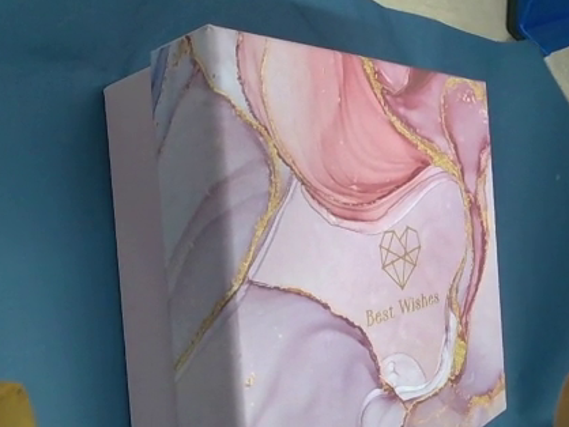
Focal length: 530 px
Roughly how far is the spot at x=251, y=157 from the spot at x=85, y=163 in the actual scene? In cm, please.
~7.2 cm.

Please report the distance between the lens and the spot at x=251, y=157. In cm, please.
~14.3 cm.

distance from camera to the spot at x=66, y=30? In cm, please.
~17.9 cm.

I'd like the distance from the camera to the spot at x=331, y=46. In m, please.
~0.272 m.

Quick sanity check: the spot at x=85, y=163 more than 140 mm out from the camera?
Yes.

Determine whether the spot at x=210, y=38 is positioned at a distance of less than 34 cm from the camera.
Yes.

